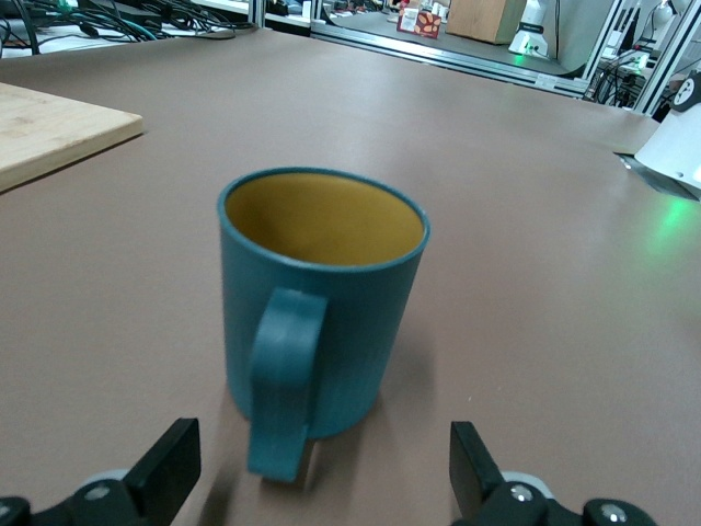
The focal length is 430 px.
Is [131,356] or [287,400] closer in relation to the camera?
[287,400]

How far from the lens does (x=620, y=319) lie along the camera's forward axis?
30.1 centimetres

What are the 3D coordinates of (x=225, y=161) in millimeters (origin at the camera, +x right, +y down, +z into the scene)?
(-127, -104, 417)

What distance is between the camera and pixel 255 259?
0.133 metres

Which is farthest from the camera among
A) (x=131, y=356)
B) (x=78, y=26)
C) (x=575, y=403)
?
(x=78, y=26)

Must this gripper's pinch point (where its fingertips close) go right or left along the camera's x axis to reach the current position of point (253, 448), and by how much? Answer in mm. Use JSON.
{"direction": "left", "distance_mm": 23}

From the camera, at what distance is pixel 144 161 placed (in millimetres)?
386

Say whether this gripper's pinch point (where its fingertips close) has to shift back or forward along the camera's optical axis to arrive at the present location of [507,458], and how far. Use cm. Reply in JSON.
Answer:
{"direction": "forward", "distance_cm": 2.8}

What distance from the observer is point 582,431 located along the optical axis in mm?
212

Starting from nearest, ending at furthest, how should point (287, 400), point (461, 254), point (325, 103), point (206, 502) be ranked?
point (287, 400) < point (206, 502) < point (461, 254) < point (325, 103)

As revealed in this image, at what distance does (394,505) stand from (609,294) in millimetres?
255

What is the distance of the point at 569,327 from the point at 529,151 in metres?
0.437

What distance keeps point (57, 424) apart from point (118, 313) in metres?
0.068

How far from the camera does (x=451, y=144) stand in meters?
0.607

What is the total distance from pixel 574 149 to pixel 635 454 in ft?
2.038

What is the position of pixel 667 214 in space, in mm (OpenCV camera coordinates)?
(380, -65, 510)

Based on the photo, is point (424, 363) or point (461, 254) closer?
point (424, 363)

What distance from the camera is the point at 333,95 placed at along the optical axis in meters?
0.729

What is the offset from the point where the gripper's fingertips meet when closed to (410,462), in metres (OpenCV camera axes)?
(0.035, 0.022, 0.018)

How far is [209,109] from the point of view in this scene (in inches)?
21.72

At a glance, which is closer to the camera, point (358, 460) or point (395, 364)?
point (358, 460)

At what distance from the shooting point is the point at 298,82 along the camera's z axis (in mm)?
764

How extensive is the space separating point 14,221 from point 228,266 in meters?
0.224

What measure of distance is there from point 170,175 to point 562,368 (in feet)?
1.114

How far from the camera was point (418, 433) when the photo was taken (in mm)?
195

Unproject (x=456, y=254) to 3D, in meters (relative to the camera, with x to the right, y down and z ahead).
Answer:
(0.082, -0.010, 0.340)

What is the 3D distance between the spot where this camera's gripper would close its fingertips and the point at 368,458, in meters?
0.030
